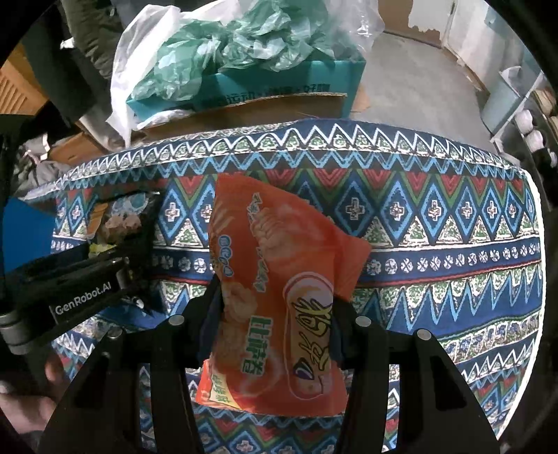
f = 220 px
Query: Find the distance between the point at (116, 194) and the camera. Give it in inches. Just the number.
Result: 6.8
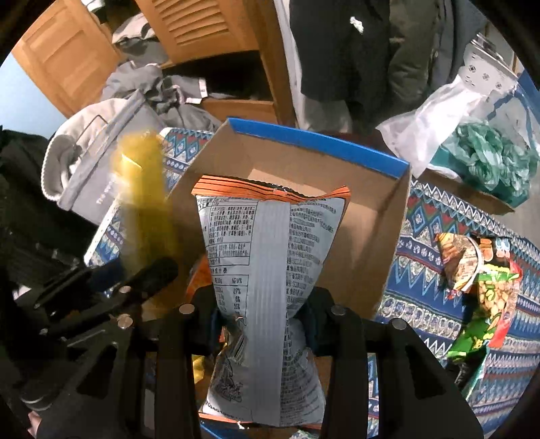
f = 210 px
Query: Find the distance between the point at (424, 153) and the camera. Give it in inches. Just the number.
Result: 11.5
